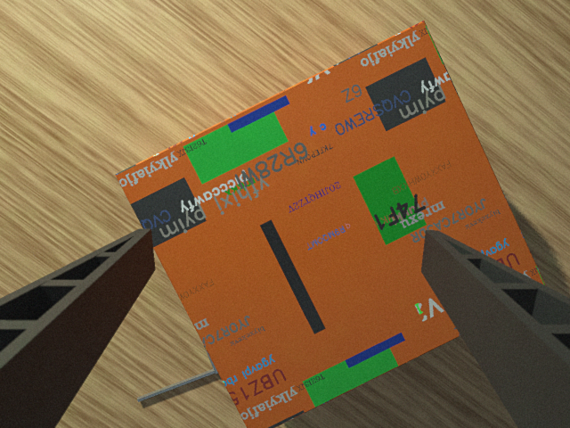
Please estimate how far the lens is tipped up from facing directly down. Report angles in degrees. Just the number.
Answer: 3
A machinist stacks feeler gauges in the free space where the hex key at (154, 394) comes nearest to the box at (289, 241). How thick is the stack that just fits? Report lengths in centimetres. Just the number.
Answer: 2
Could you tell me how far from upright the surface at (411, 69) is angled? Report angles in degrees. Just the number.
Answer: 90
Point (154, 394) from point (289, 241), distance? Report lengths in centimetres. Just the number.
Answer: 17
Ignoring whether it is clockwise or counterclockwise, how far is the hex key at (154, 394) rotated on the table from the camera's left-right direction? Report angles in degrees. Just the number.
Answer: 21
